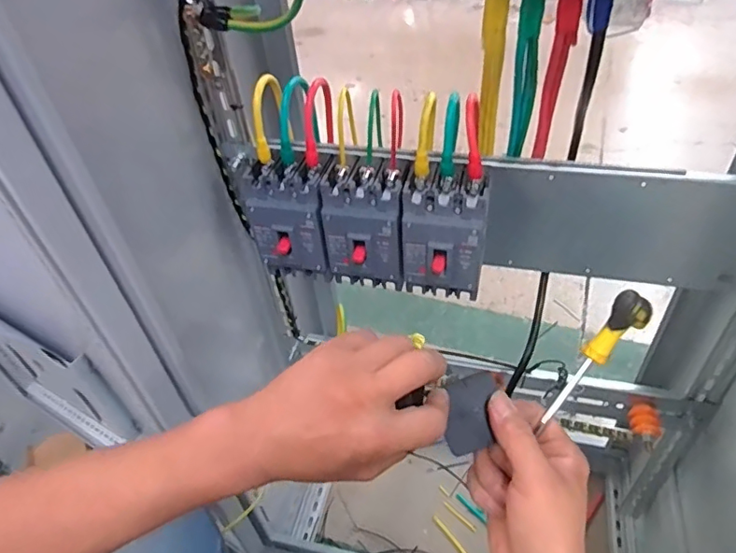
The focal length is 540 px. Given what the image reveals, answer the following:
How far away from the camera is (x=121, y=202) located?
560 millimetres

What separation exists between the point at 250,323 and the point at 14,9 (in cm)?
42.9

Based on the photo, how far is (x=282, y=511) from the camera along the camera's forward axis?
1021mm

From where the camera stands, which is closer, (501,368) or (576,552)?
(576,552)

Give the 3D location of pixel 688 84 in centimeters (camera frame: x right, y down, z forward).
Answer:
(124.9, -74.7, 209.1)

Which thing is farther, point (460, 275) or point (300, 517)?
point (300, 517)

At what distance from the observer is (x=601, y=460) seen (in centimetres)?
105.4

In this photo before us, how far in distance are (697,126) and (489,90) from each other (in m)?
1.809

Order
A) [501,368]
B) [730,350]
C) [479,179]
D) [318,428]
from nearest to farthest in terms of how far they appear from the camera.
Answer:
[318,428] < [479,179] < [730,350] < [501,368]

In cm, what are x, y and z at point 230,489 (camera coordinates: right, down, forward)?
(-9.1, 14.1, 35.5)

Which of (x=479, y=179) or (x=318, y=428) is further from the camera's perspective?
(x=479, y=179)

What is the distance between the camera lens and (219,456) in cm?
35.2

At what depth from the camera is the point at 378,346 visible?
36.1 cm

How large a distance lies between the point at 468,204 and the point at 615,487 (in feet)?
2.587

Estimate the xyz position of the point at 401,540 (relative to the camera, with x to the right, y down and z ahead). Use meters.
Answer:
(0.061, 0.483, 0.983)

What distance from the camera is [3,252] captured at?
722 millimetres

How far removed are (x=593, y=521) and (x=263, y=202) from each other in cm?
85.3

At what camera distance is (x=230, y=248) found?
667 millimetres

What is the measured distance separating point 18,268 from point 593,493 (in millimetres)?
1036

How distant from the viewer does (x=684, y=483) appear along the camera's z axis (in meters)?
0.743

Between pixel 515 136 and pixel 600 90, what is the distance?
6.082 feet

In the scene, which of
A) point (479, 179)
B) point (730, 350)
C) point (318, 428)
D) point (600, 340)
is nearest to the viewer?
point (318, 428)

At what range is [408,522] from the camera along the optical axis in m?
1.007
